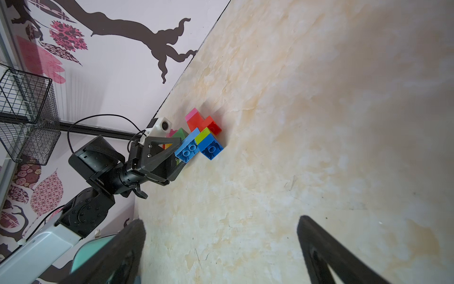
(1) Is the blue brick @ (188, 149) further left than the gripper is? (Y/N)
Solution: Y
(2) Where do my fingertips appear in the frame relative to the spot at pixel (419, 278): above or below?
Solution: above
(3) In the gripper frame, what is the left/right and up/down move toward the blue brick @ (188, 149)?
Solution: left 2.7 inches and down 2.9 inches
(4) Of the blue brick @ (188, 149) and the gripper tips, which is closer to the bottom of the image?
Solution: the gripper tips
